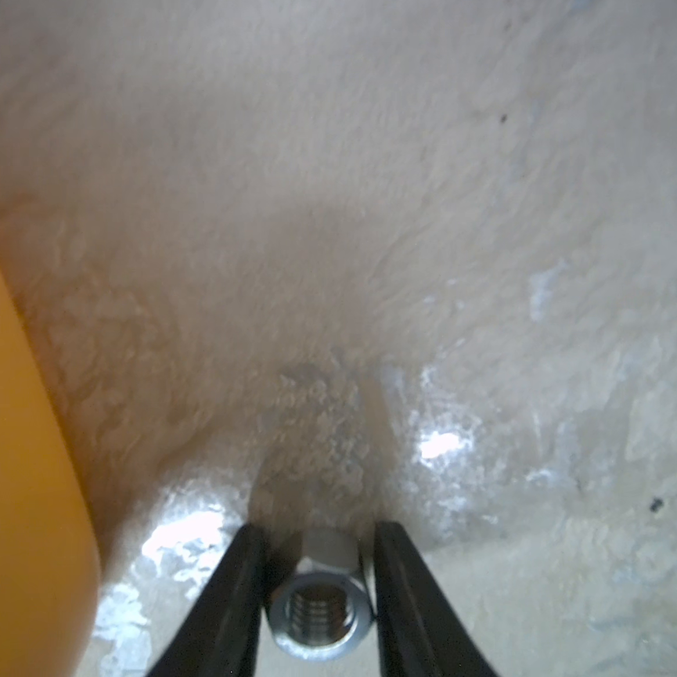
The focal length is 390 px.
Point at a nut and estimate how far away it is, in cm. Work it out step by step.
Position in the image: (316, 600)
Endpoints: (266, 606), (365, 584)
Span in pixels = sqrt((365 - 266)^2 + (606 - 584)^2) = 101 px
Actual span ≈ 2.2 cm
Depth = focal length * actual span / span in pixels = 390 * 2.2 / 101 = 8.5 cm
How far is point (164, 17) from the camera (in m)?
0.074
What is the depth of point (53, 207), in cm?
7.9
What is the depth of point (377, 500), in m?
0.098
